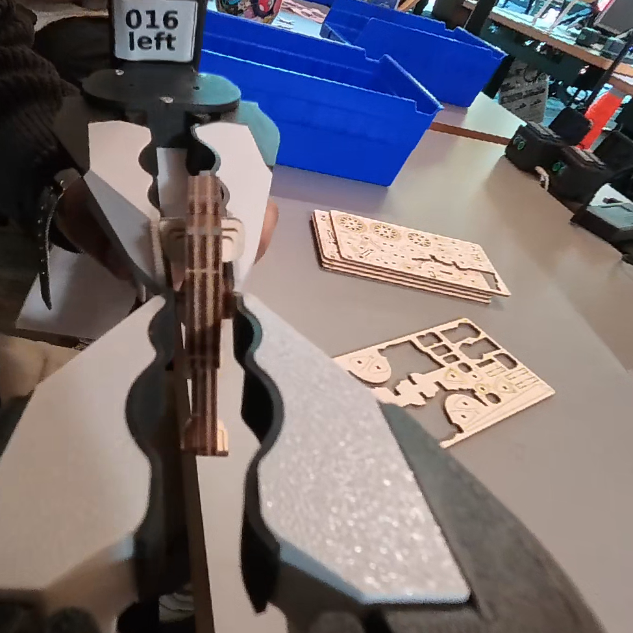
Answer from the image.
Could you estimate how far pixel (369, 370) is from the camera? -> 38.9 cm
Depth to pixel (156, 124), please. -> 22.5 cm
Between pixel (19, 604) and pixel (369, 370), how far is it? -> 34.2 cm
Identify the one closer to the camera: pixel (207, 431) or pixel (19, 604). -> Pixel (19, 604)
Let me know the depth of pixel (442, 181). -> 77.0 cm
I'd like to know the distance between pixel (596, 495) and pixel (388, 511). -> 35.4 cm
